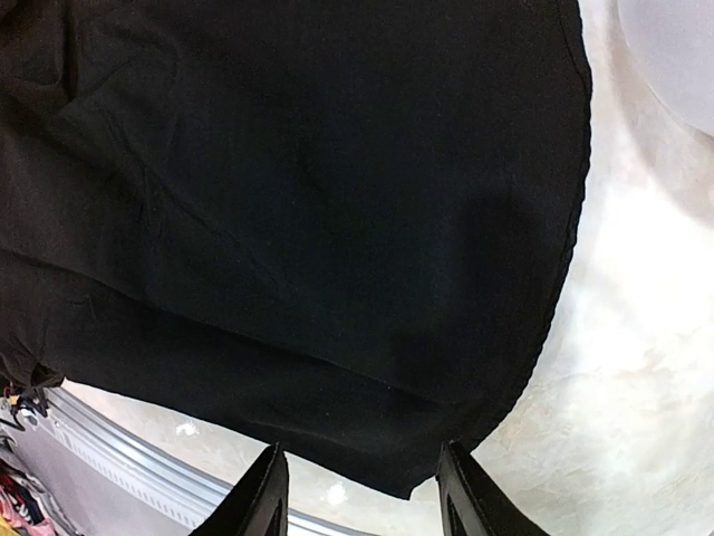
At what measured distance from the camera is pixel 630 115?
167 millimetres

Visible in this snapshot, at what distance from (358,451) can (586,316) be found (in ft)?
0.58

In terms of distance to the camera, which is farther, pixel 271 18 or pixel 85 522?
pixel 85 522

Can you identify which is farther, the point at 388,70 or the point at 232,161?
the point at 232,161

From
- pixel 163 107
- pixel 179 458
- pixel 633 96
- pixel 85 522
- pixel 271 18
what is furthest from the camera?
pixel 85 522

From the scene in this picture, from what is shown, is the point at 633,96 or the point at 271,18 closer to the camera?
the point at 633,96

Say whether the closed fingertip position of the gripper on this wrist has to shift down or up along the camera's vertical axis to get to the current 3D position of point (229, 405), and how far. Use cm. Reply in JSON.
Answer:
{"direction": "down", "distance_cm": 4.7}

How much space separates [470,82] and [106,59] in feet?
0.91

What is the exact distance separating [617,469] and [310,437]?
24.1 centimetres

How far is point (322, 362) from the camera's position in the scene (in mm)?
240

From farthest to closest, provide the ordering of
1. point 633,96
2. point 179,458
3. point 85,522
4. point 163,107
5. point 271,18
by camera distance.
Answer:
1. point 85,522
2. point 179,458
3. point 163,107
4. point 271,18
5. point 633,96

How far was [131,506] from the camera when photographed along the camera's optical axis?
1.324ft

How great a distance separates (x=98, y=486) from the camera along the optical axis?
419mm

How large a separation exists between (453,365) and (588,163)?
0.14m

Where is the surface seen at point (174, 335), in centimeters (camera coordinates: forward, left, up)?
(25.1, 13.3, -5.0)

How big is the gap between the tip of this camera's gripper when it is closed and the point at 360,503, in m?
0.24

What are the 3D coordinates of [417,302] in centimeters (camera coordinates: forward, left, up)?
(21.5, -3.4, -2.0)

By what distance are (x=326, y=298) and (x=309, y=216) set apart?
0.05 meters

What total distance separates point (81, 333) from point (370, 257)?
23.7cm

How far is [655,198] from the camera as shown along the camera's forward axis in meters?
0.17

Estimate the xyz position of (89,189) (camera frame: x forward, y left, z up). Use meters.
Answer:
(0.238, 0.206, 0.059)

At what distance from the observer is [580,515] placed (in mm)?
237

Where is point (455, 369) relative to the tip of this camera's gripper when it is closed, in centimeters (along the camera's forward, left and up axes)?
(12.5, -5.7, -0.8)

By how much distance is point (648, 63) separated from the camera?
0.15m

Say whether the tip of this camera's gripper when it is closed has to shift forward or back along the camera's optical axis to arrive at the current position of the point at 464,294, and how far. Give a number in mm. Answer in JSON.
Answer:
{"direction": "forward", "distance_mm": 114}

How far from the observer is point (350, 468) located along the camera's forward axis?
253mm

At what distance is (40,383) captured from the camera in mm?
273
